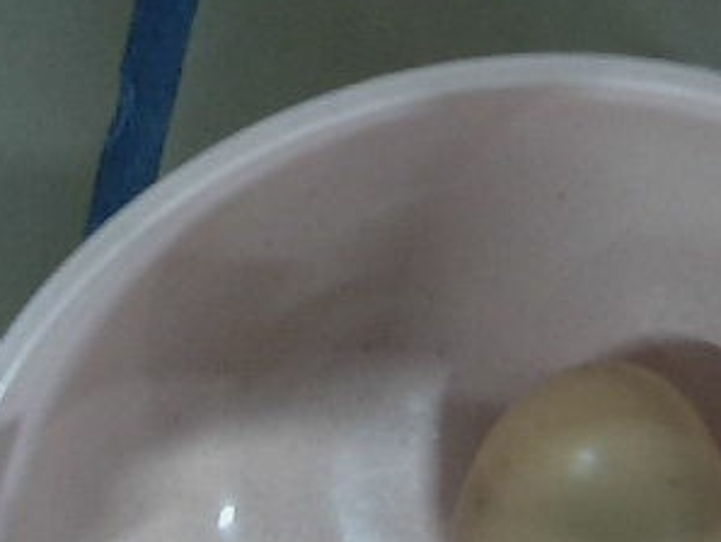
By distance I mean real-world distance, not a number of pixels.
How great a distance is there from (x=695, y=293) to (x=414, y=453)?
0.06 m

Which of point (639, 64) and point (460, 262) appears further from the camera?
point (460, 262)

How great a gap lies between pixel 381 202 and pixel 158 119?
1.74 inches

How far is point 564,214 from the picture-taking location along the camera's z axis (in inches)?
7.00

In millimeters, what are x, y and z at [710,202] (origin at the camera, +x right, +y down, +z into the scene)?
(52, -10, 164)

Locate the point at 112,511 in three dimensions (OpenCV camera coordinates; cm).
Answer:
(-3.7, 3.6, 17.1)

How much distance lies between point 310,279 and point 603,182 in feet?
0.16

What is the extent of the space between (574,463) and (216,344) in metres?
0.06

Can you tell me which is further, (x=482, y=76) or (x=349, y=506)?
(x=349, y=506)

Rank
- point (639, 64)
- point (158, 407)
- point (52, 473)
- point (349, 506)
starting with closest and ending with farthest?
1. point (639, 64)
2. point (52, 473)
3. point (158, 407)
4. point (349, 506)

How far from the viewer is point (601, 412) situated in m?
0.17

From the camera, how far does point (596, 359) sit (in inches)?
7.51

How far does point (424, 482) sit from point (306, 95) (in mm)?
70

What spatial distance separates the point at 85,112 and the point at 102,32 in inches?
0.54

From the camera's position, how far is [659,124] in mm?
146

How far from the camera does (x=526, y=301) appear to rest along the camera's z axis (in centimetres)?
18.9

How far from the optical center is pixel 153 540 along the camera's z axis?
180 millimetres

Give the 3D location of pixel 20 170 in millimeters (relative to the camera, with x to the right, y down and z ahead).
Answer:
(-58, -17, 192)

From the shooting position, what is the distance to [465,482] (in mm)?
182

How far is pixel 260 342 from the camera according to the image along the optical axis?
0.601ft

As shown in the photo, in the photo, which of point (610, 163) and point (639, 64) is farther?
point (610, 163)

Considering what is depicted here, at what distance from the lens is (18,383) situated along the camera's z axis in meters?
0.13

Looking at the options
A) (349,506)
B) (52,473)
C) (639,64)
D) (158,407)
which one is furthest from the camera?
(349,506)
